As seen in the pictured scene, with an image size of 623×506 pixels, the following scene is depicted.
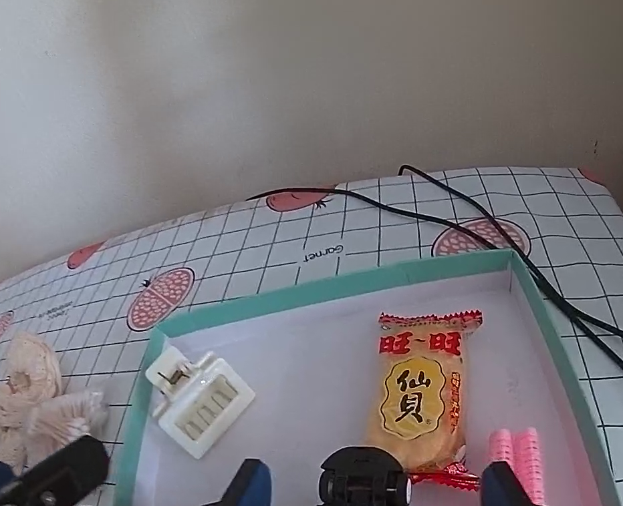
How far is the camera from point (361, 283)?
0.24 meters

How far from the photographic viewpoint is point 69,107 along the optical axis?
1.438 ft

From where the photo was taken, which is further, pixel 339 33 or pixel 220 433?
pixel 339 33

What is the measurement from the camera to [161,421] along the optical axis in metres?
0.19

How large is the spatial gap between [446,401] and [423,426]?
0.052 ft

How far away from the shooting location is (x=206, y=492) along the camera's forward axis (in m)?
0.18

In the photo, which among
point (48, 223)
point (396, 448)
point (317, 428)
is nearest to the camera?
point (396, 448)

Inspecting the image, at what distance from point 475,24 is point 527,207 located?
18.6 cm

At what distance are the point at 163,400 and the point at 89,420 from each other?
0.279 ft

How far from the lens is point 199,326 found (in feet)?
0.83

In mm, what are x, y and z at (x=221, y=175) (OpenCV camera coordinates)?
(-106, -95, 477)

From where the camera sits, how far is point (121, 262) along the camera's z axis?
41.2cm

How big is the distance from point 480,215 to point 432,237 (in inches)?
1.73

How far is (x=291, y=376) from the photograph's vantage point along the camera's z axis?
224 mm

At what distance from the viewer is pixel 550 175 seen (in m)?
0.31

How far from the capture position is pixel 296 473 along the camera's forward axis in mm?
178

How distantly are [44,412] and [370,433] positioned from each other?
0.772ft

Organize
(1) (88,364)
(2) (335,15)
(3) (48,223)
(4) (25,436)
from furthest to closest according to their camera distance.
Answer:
(3) (48,223)
(2) (335,15)
(1) (88,364)
(4) (25,436)

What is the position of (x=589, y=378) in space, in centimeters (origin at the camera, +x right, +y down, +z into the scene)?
(14.3, 5.8, 17.0)

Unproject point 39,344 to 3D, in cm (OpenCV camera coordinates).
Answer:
(-23.1, 5.8, 28.5)

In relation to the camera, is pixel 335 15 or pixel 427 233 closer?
pixel 427 233

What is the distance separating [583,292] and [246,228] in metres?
0.28
